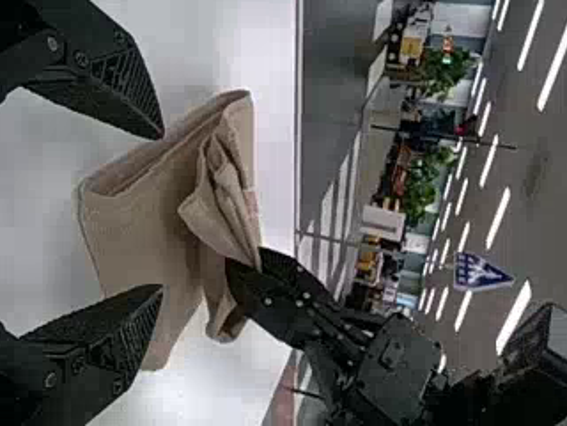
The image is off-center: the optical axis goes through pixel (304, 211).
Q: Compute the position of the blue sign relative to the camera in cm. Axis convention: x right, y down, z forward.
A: (146.8, 56.3, 325.2)
